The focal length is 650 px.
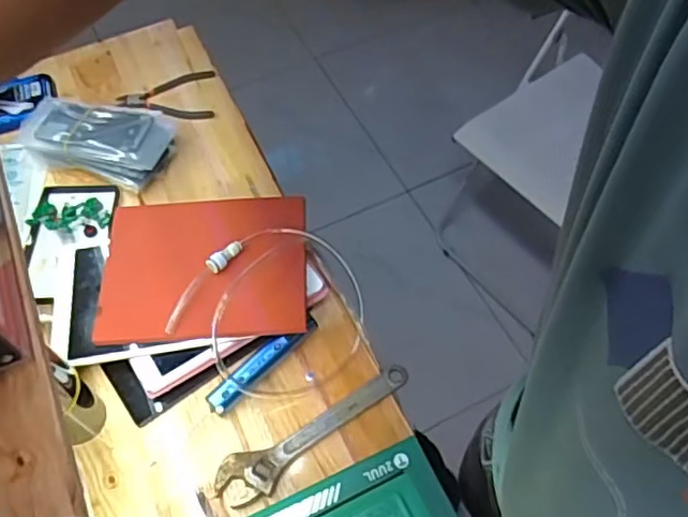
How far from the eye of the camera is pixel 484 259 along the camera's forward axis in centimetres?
155.1

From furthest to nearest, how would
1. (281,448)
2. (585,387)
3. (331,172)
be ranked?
(331,172) > (281,448) > (585,387)

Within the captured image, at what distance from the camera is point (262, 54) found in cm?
180.0

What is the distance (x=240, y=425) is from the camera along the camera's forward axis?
0.706m

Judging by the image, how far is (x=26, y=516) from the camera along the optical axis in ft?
1.285

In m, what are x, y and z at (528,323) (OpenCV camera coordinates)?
(0.429, 0.150, 1.497)

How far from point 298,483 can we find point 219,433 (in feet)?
0.332

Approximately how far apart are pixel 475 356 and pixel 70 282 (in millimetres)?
962

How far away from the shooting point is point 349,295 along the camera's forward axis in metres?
0.790

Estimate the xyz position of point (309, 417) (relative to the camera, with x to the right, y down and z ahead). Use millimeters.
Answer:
(-39, 177, 717)

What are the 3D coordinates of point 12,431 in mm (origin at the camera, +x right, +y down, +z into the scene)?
(-217, 113, 422)

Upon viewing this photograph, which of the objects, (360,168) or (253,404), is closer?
(253,404)

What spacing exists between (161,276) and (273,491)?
11.19 inches

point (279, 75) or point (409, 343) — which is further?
point (279, 75)

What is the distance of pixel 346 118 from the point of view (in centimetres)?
203.6

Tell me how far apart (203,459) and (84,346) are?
187mm

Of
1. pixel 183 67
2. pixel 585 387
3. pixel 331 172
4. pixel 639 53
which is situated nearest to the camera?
pixel 639 53

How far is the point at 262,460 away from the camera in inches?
26.83

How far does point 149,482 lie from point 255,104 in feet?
4.744

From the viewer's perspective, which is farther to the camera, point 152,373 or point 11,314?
point 152,373

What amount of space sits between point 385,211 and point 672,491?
141.8 cm

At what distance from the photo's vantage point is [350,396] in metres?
0.725

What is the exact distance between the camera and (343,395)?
72.9 cm
